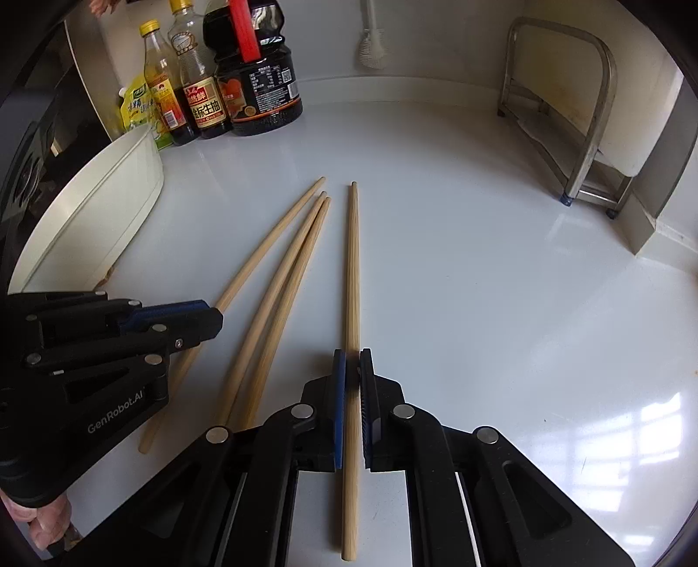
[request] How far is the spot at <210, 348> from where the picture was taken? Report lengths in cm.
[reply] about 13.9 cm
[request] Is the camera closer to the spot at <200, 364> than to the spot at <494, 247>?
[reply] yes
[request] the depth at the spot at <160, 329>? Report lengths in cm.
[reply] about 9.4 cm
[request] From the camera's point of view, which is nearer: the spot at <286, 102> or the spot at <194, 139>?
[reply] the spot at <286, 102>
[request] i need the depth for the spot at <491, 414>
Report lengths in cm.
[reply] about 10.7 cm
